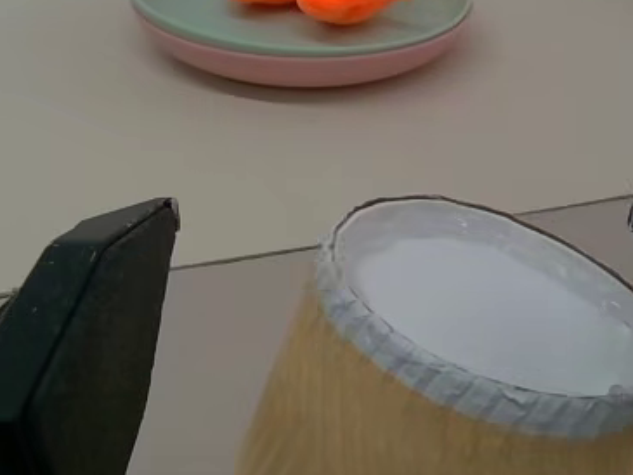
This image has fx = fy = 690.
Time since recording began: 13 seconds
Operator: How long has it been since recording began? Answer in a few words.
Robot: 13 seconds
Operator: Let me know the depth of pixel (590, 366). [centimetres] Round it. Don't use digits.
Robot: nine centimetres
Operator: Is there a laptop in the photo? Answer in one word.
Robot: No
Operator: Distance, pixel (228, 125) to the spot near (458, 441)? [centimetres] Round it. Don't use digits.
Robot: twenty-four centimetres
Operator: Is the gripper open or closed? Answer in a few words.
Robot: It looks open
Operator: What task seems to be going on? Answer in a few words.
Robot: Possibly moving items to or from a plate
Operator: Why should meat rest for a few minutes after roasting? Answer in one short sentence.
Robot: Resting helps the meat keep its juices when it is cut.
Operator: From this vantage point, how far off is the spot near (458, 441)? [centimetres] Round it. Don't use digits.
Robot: nine centimetres
